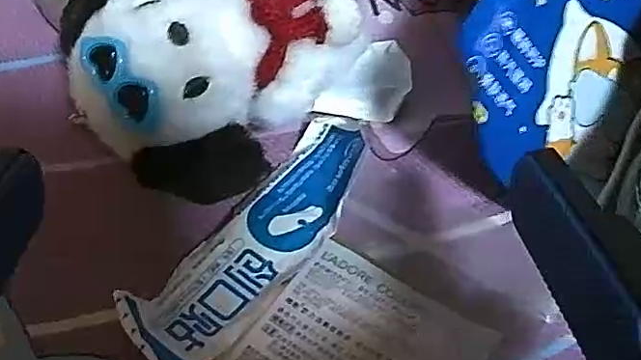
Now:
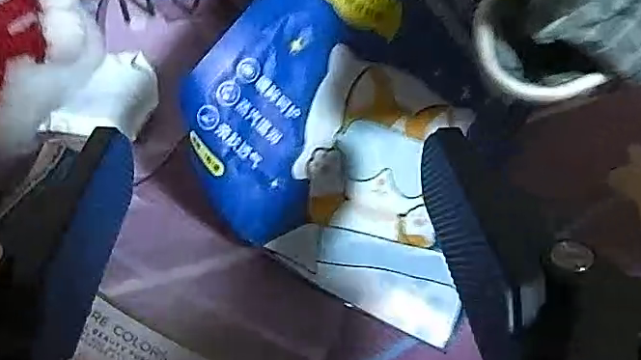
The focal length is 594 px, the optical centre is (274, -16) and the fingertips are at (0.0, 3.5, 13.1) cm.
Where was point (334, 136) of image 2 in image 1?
[567, 84]
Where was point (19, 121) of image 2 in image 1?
[295, 98]
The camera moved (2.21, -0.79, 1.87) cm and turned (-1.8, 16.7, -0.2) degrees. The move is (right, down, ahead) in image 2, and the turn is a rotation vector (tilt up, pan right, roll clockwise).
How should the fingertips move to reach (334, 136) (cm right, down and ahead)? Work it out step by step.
In image 1: (567, 84)
Lens distortion: too large to triangulate
Depth ≈ 14.0 cm
Right of the camera = (x − centre x) × depth / focal length = (334 − 274) × 14.0 / 594 = 1.4 cm
Down from the camera = (y − centre y) × depth / focal length = (136 − (-16)) × 14.0 / 594 = 3.6 cm
From the fingertips = (right, down, depth) − fingertips = (1.4, 3.6, 14.0) − (0.0, 3.5, 13.1) = (1.4, 0.1, 0.9) cm
Between the fingers? maybe
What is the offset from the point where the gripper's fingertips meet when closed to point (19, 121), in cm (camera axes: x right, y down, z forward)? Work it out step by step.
In image 1: (295, 98)
Lens distortion: too large to triangulate
Depth ≈ 12.9 cm
Right of the camera ≈ -6.1 cm
Down from the camera ≈ 3.3 cm
From the fingertips = (right, down, depth) − fingertips = (-6.1, 3.3, 12.9) − (0.0, 3.5, 13.1) = (-6.1, -0.2, -0.2) cm
Between the fingers? no
